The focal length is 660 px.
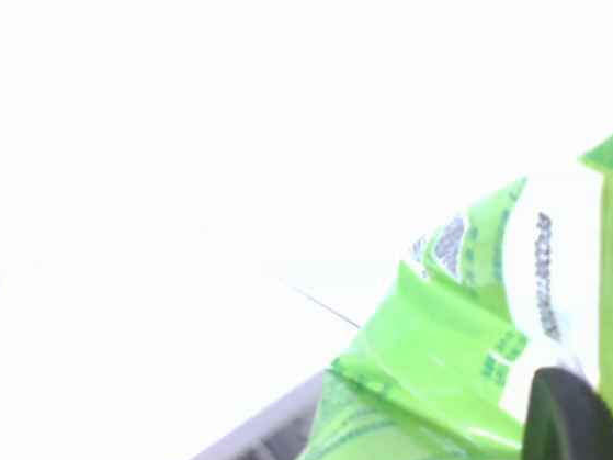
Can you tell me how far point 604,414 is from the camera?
95 mm

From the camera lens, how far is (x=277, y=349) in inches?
26.36

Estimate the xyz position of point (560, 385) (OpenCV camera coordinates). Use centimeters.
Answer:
(4.0, 2.5, 10.4)

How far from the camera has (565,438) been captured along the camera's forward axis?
0.292 feet

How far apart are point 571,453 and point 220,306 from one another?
26.93 inches

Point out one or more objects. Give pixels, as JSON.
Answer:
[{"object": "bag", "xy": [453, 347]}]

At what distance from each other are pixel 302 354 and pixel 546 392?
560 millimetres

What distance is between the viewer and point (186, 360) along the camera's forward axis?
27.35 inches

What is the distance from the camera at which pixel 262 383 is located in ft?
2.092

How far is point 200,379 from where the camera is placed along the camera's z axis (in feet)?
2.185

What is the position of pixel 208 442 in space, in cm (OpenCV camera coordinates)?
(-8.7, 19.1, 59.4)

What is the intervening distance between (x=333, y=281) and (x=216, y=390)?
0.612 ft

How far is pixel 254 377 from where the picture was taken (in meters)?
0.648

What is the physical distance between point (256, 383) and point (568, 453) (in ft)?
1.881

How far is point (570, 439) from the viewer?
8.8 cm
